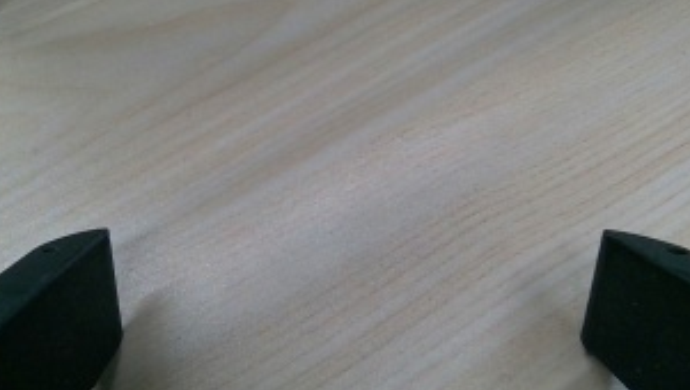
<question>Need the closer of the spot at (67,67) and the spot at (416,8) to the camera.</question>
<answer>spot at (67,67)</answer>
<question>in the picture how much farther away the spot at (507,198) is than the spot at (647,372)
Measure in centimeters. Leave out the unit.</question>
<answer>6.1</answer>
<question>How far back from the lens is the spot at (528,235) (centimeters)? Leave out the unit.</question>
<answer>14.3</answer>
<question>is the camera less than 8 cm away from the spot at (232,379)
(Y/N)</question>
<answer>N</answer>
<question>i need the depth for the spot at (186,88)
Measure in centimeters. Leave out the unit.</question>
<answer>16.0</answer>
